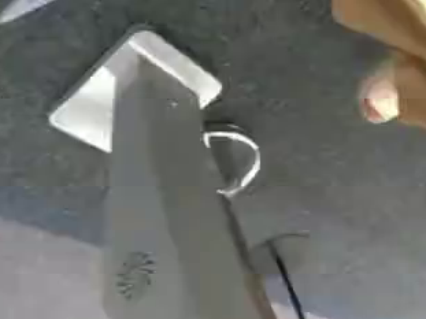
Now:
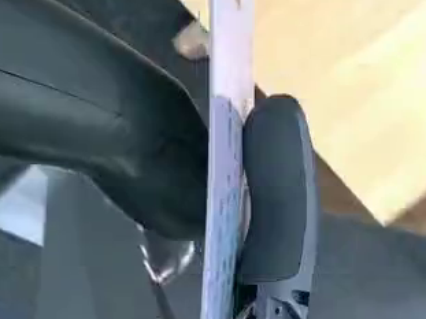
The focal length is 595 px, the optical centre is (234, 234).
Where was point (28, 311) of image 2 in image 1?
[97, 221]
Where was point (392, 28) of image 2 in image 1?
out of view
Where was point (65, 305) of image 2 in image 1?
[133, 204]
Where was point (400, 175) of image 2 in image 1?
out of view
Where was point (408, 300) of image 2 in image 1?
out of view
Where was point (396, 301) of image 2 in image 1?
out of view
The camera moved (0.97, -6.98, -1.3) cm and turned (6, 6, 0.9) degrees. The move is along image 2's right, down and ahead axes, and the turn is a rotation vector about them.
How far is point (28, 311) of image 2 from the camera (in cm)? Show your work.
In image 1: (97, 221)
Lens distortion: small
Without the rotation = (97, 221) rotated by (-6, -6, -0.9) degrees = (29, 287)
Disparity in y = 287 - 311 = -24 px
Pixels from centre = 287 - 234 = 53 px
Depth = (focal length · move down - pixels from centre · move ahead) / disparity = (595 · (-6.98) - 53 · (-1.3)) / (-24) = (-4153.1 - (-68.9)) / (-24) = -4084.2 / (-24) = 170.2 cm
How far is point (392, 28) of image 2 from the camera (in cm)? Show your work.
In image 1: out of view, so can't triangulate
Estimated depth ≈ 38.6 cm
